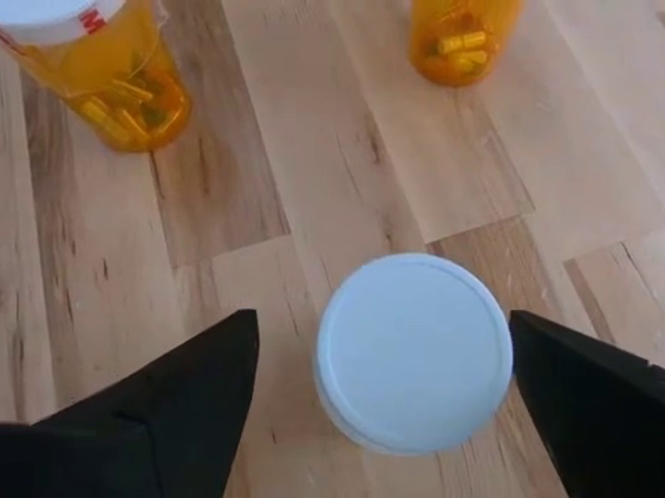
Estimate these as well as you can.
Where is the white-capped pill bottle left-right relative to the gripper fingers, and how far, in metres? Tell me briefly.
About 0.001 m right.
